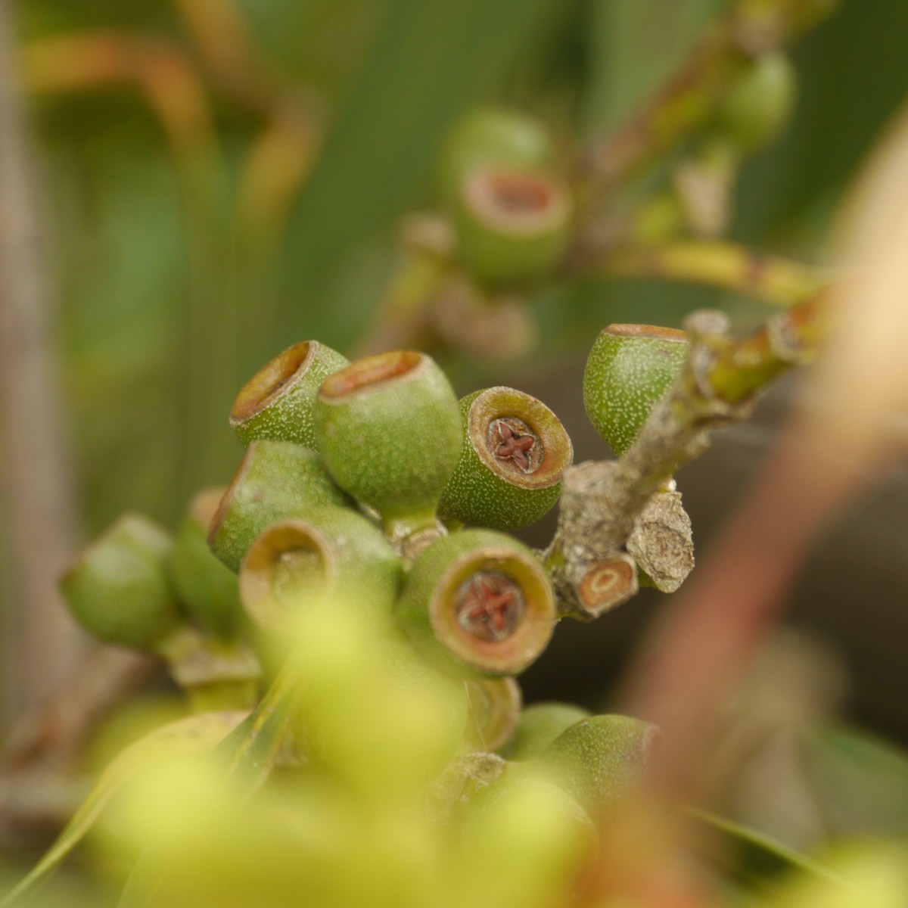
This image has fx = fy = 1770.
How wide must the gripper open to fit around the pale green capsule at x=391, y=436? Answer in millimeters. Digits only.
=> 10
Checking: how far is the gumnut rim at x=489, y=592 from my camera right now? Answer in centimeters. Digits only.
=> 11
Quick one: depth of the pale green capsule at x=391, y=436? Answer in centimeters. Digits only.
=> 12
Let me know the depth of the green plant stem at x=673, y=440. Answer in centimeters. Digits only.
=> 11
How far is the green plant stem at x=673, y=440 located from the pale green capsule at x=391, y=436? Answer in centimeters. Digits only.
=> 2
